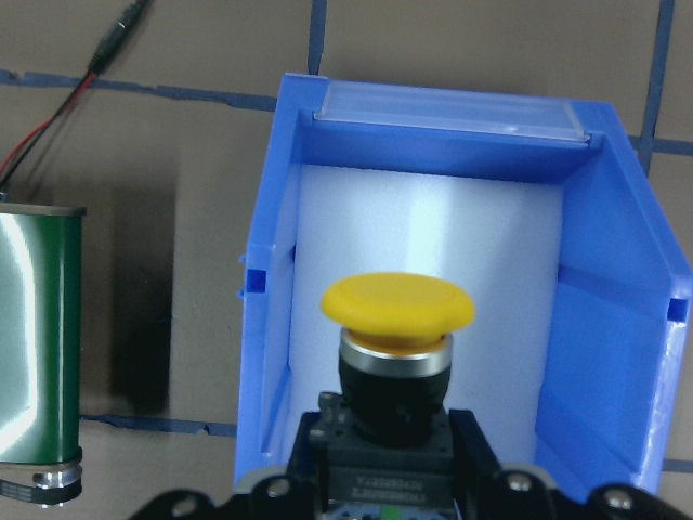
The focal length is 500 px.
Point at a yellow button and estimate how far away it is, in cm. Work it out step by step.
Location: (409, 309)
Endpoints: (323, 309), (473, 309)
Apparent size = 473 - 323 = 150 px
Real size ≈ 4.3 cm
Distance from the camera = focal length · real size / apparent size = 500 · 4.3 / 150 = 14.3 cm
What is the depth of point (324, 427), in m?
0.14
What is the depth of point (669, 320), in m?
0.23
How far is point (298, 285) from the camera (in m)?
0.33
